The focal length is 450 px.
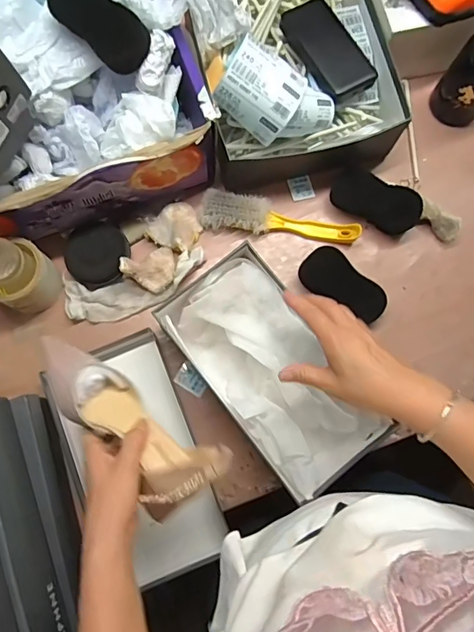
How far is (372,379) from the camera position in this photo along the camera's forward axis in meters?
0.417

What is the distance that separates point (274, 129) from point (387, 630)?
545 millimetres

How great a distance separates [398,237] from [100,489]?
20.97 inches

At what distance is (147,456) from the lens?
1.473 feet

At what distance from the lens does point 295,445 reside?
548 millimetres

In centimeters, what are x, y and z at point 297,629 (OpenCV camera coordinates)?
(3.6, 19.2, 28.1)

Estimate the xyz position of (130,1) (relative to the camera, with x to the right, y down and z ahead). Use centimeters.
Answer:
(-12.8, -37.3, 52.3)

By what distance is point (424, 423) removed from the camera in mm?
404

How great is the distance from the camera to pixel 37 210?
1.886 ft

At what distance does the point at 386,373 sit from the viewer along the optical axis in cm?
41.4

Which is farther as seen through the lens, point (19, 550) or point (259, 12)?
point (259, 12)

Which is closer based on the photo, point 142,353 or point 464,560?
point 464,560

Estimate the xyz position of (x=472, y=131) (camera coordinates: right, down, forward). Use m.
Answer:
(0.364, -0.289, 0.726)

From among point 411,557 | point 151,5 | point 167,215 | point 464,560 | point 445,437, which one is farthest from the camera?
point 167,215

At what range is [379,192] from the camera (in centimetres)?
66.7

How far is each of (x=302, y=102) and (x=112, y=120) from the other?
0.252 metres

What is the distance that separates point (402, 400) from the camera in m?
0.409

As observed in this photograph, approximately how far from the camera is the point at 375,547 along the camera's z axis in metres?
0.351

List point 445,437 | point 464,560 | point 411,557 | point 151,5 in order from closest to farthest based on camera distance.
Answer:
point 464,560
point 411,557
point 445,437
point 151,5

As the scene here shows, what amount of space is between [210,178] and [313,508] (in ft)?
1.527

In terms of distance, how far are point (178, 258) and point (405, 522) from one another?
42.7 cm

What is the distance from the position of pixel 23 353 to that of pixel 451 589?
57.0cm

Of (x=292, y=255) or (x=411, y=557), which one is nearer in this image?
(x=411, y=557)
